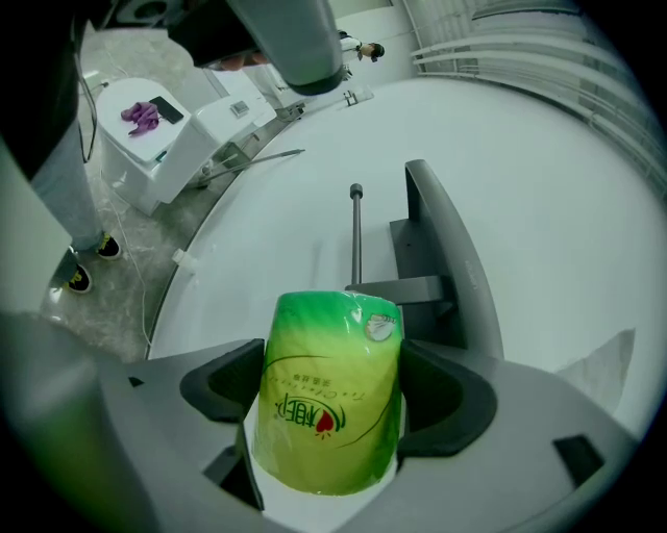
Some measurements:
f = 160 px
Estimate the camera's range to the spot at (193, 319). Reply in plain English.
I'd estimate 34.1 centimetres.

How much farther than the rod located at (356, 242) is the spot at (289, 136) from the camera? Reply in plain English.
98.0 centimetres more distance.

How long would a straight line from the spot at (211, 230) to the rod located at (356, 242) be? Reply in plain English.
77.6 centimetres or so.

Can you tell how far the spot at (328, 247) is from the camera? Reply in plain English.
Roughly 26.5 centimetres.

